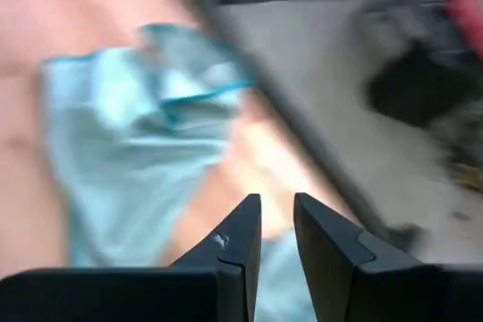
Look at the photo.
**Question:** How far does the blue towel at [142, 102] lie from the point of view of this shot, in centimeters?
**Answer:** Approximately 28.5 cm.

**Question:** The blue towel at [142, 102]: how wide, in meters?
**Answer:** It's about 0.167 m across.

